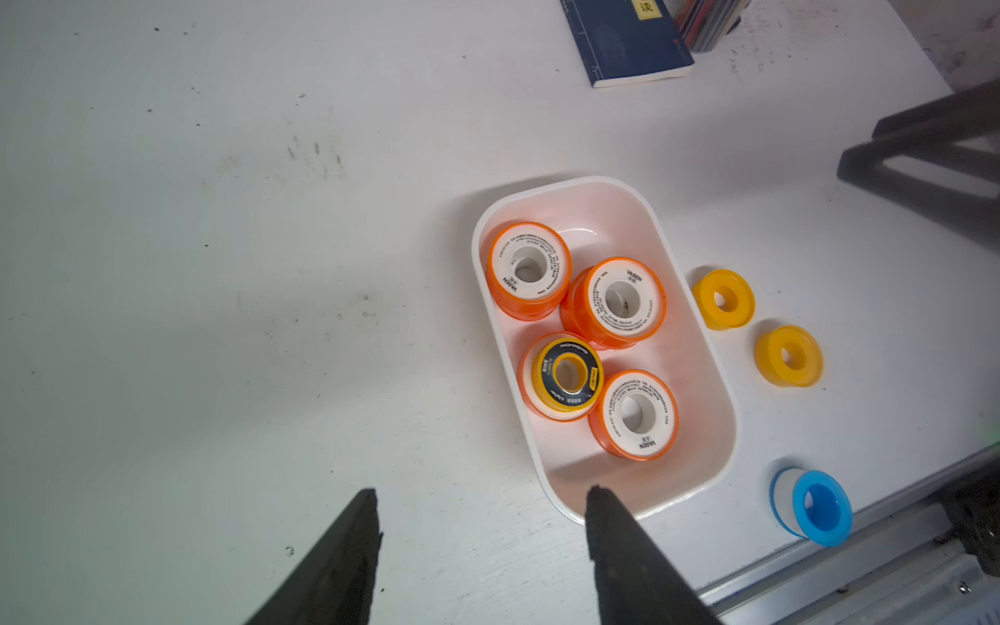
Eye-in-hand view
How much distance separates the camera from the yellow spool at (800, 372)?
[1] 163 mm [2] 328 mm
[2] 328 mm
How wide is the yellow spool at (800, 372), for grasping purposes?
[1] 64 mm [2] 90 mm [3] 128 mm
[1] 64 mm
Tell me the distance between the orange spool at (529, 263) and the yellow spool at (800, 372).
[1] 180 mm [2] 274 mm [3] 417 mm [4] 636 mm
[2] 274 mm
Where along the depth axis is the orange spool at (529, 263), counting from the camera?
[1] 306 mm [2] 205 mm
[1] 306 mm
